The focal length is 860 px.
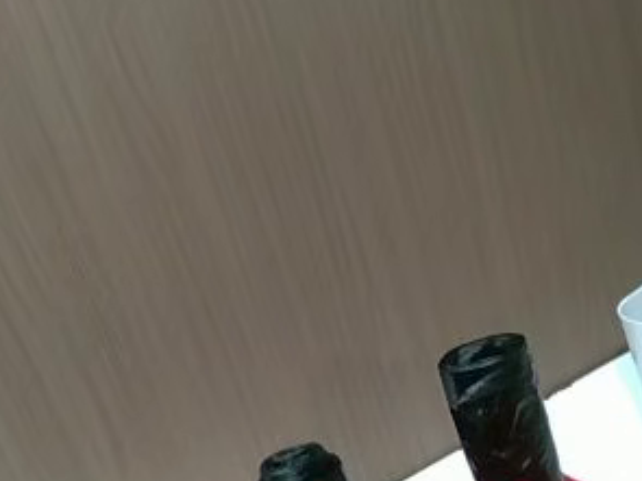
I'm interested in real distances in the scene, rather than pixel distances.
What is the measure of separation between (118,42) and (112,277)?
144mm

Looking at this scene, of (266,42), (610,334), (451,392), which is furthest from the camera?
(610,334)

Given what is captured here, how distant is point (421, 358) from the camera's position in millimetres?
651

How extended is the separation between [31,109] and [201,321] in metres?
0.169

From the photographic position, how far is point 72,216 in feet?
1.740

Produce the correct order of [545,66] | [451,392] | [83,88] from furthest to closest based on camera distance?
[545,66]
[83,88]
[451,392]

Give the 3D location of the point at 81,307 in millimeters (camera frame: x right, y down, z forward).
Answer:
(-150, 43, 538)

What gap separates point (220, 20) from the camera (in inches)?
21.93

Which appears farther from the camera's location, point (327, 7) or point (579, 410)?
point (579, 410)

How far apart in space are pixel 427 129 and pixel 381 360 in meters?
0.172

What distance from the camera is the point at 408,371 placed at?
647mm

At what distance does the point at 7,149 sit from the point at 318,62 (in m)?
0.209

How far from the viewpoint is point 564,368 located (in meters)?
0.715

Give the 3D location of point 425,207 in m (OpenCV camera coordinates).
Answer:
(0.077, -0.023, 0.636)

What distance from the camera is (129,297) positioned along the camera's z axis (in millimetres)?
550

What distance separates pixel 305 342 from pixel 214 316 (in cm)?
7.2

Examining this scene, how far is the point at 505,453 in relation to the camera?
42.3 centimetres

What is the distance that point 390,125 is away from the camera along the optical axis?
0.617 metres

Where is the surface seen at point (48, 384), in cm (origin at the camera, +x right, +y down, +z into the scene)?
(-17.0, 9.0, 53.3)

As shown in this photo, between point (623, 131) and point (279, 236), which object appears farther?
point (623, 131)

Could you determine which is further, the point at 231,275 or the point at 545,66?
the point at 545,66

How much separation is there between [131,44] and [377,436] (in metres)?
0.328

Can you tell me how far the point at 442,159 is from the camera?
0.638 meters
